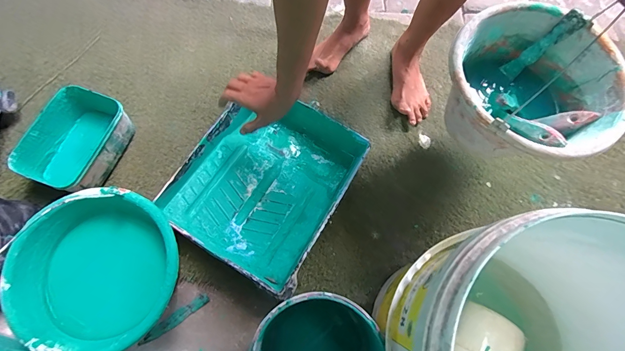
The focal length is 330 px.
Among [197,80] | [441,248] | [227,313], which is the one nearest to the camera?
[441,248]

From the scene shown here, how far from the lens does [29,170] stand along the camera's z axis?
2.087ft

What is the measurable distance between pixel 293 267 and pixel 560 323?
441 mm

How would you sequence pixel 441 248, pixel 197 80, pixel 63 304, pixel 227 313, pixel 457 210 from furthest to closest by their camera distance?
pixel 197 80 > pixel 457 210 > pixel 227 313 > pixel 63 304 > pixel 441 248

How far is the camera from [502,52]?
1.915ft

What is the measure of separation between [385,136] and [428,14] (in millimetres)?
258

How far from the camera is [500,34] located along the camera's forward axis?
21.55 inches

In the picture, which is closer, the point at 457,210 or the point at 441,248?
the point at 441,248

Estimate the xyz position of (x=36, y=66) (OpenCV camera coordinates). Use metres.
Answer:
(-0.644, -0.255, 0.763)

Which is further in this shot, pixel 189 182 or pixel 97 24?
pixel 97 24

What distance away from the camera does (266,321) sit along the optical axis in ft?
1.414

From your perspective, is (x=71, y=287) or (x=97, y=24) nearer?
(x=71, y=287)

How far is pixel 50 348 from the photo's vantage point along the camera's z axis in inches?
18.04

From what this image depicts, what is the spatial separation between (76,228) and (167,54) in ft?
1.526

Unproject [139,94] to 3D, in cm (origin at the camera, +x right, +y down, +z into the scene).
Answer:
(-39.6, -18.6, 75.1)

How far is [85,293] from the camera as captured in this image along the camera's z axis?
0.531 m

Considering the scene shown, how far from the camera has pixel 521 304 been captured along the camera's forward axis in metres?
0.562

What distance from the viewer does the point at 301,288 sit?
61.6 cm

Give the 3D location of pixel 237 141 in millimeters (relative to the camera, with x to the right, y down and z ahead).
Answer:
(-161, -73, 698)

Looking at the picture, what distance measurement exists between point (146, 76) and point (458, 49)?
0.671 metres

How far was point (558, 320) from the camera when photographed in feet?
1.710

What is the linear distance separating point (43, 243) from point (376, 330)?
526 mm

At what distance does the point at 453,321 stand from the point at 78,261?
1.903 ft
